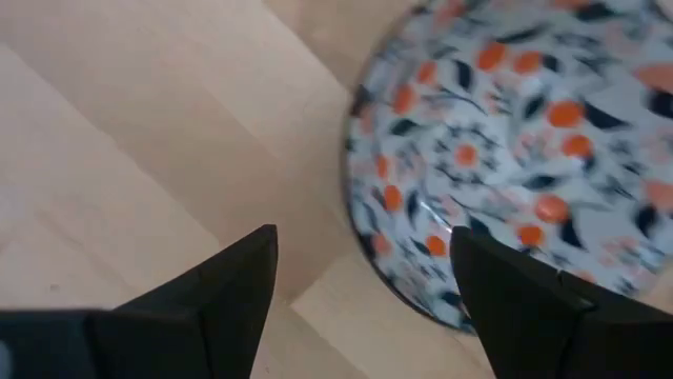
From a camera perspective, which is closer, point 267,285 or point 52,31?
point 267,285

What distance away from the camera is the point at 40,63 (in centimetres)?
15.5

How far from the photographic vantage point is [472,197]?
15.3 centimetres

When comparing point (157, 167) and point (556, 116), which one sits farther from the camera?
point (157, 167)

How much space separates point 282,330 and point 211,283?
0.120 m

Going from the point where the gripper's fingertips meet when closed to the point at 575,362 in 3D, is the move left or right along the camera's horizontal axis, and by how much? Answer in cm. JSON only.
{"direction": "right", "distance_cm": 3.2}

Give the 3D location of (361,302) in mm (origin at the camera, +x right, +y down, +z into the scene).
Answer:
(12, 56, 173)

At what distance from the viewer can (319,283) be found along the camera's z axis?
17.1 centimetres

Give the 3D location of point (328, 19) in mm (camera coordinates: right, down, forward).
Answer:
(-4, -80, 156)

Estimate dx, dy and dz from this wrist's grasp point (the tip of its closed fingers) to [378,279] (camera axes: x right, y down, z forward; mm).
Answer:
(10, 25, 62)

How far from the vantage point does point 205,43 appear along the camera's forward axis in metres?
0.156

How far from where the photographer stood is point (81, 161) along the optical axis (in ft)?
0.527

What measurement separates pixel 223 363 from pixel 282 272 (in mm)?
105

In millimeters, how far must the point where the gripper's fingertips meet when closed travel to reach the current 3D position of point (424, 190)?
61

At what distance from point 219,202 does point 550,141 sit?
0.494 ft

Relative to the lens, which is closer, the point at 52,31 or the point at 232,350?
the point at 232,350

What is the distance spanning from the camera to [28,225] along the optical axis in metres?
0.163

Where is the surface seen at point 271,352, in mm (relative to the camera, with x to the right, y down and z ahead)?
(-34, 82, 174)

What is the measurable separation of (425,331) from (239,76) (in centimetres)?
15.6

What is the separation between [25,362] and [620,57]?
169 millimetres

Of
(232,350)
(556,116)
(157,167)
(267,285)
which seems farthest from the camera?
(157,167)

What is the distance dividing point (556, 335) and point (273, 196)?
127 mm

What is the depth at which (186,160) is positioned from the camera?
6.38 inches

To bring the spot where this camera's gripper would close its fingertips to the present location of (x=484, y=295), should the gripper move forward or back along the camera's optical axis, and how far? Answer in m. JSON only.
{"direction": "back", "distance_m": 0.020}

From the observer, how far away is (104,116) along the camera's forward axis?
159mm

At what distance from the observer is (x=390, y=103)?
0.159 m

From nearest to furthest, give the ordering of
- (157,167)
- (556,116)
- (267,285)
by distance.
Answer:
(267,285) → (556,116) → (157,167)
